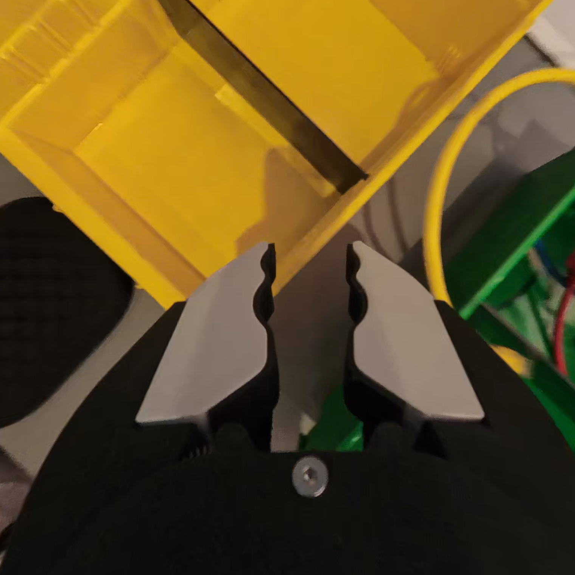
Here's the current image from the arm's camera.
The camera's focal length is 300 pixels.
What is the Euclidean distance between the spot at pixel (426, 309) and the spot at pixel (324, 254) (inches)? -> roughly 6.6in
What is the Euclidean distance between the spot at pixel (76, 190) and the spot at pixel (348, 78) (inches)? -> roughly 8.7in
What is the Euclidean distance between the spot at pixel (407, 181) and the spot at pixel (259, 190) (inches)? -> roughly 4.9in
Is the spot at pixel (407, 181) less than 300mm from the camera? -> yes
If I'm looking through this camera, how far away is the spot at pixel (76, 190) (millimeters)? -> roughly 217mm
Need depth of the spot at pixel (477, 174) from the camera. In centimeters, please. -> roughly 23.6cm
